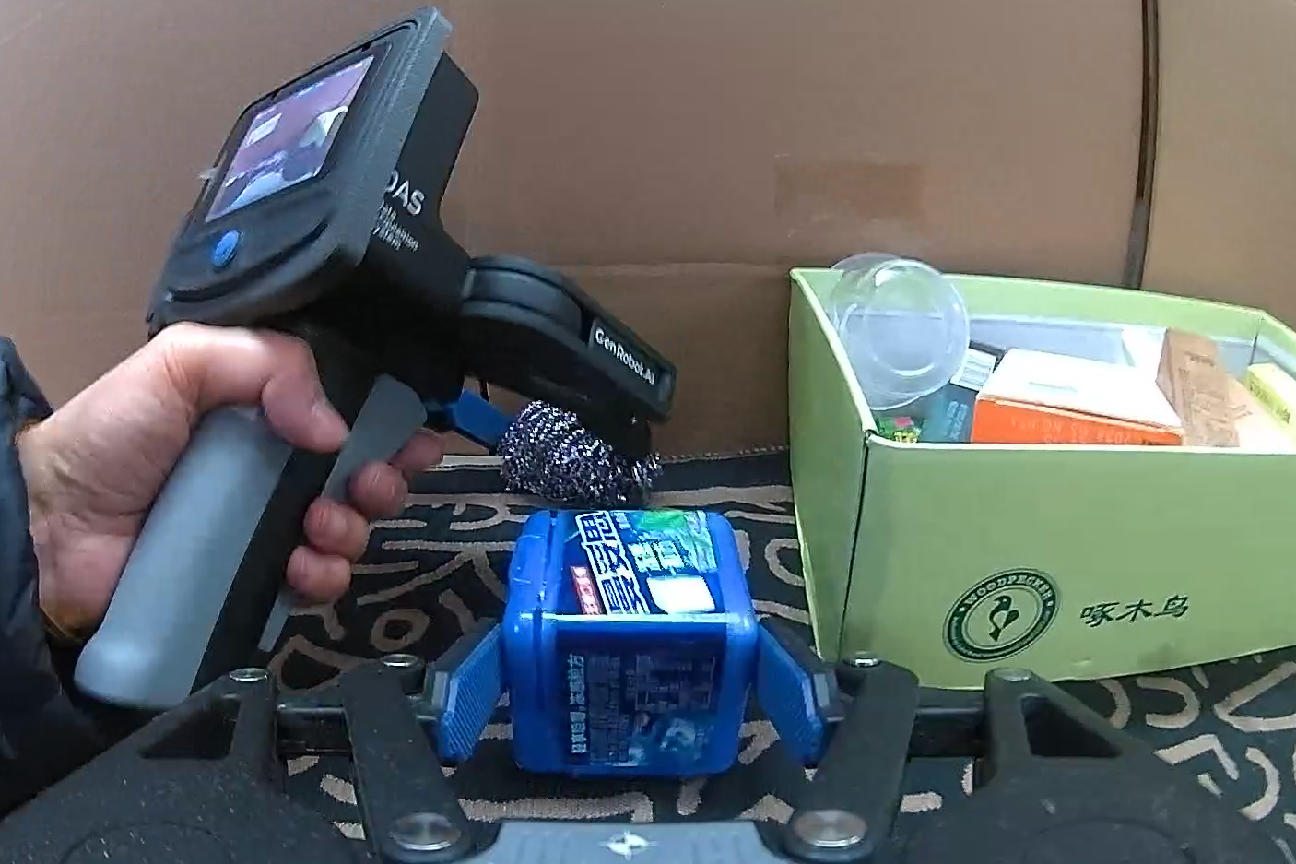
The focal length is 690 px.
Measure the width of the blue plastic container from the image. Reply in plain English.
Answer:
1.8 inches wide.
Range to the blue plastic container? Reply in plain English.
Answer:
Around 4.7 inches.
